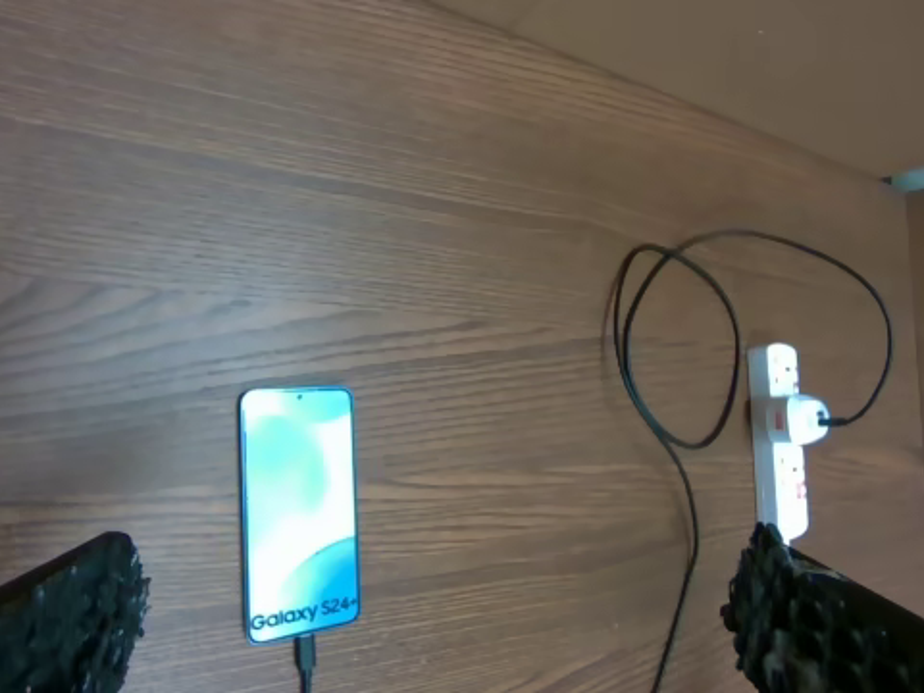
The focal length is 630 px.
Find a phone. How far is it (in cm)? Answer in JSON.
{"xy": [295, 420], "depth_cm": 41.0}
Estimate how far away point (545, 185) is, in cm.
55.4
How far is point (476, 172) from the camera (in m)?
0.515
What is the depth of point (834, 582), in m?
0.076
